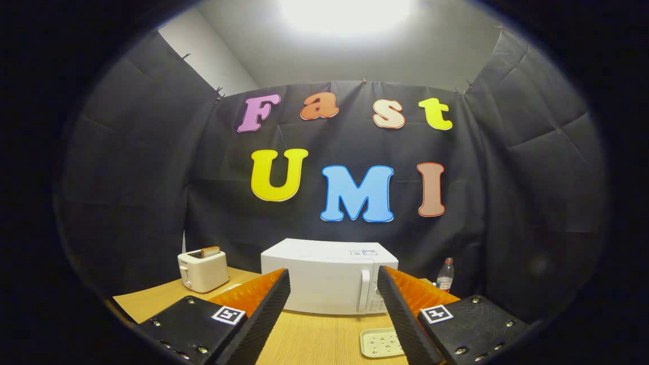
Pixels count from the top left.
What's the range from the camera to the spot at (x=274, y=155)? 972 millimetres
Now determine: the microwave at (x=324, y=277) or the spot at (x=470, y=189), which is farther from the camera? The spot at (x=470, y=189)
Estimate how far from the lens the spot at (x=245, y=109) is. 1126 millimetres
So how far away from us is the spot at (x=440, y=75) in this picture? 1669 millimetres
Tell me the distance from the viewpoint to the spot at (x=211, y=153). 1033 millimetres
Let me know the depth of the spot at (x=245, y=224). 882 millimetres
